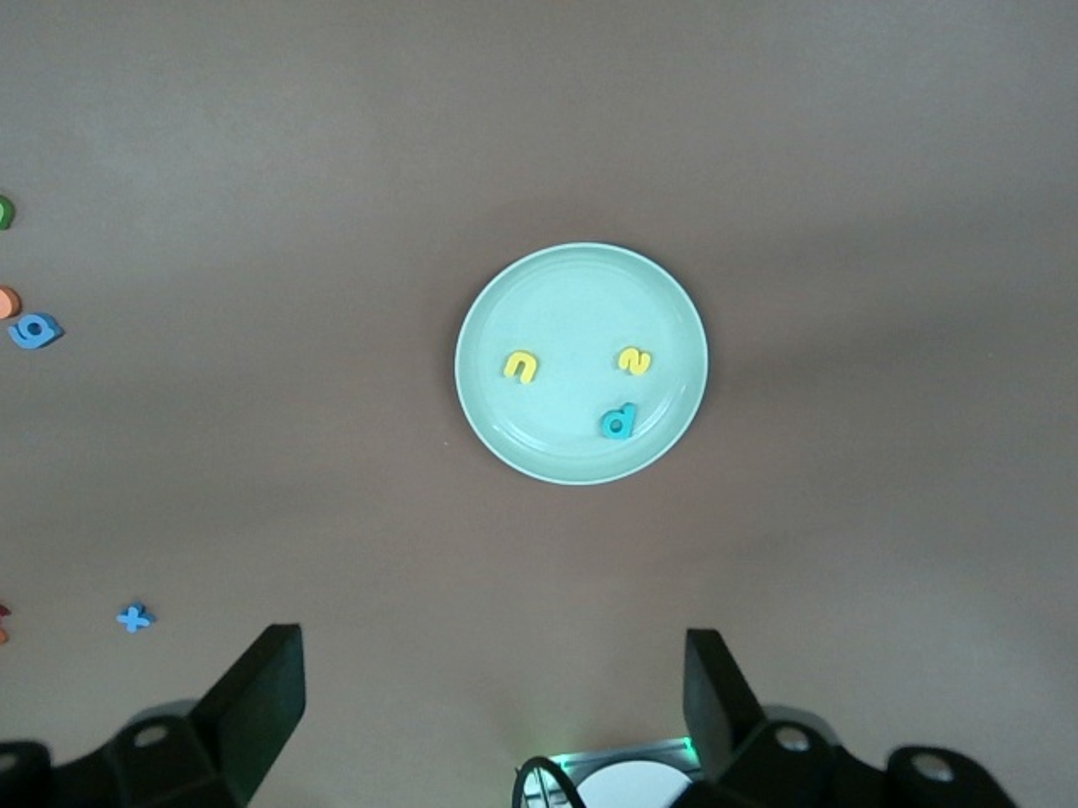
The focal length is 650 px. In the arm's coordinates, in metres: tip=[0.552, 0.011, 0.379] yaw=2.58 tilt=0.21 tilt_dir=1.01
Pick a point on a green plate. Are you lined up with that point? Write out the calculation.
Green plate: at (556, 430)
Spot straight below the gripper: (523, 330)
Offset right in the picture ≈ 0.026 m
Offset up in the picture ≈ -0.086 m
Picture right, in the arm's axes = (cos(yaw), sin(yaw)) = (cos(2.58), sin(2.58)) = (-0.846, 0.533)
Picture up, in the arm's axes = (-sin(yaw), cos(yaw)) = (-0.533, -0.846)
Move = offset right × picture right + offset up × picture up = 0.026 × (-0.846, 0.533) + (-0.086) × (-0.533, -0.846) = (0.024, 0.087) m
Target = tip + move = (0.552, 0.011) + (0.024, 0.087) = (0.576, 0.098) m
Distance to move = √(0.024² + 0.087²) = 0.090 m
Lined up (within 0.02 m)? 0.090 ≥ 0.02, so no
